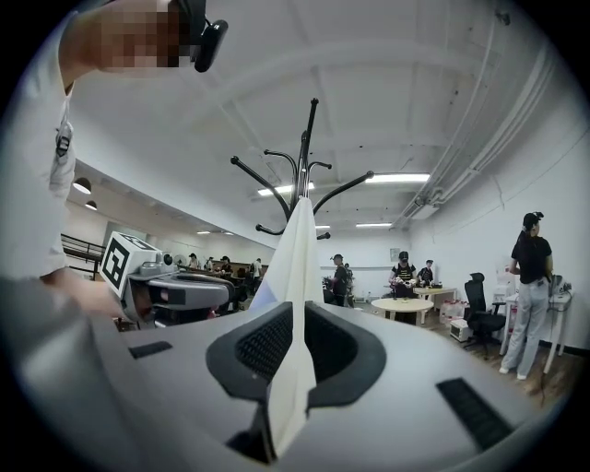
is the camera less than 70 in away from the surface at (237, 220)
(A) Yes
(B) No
(B)
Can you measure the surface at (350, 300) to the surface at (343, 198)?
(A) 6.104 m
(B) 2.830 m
(B)
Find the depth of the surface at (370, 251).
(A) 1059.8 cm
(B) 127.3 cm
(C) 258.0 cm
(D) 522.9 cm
(D)
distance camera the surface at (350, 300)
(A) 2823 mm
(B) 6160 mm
(A)
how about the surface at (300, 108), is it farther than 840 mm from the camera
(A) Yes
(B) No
(A)
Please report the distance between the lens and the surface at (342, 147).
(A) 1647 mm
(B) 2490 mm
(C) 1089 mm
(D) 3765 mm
(B)
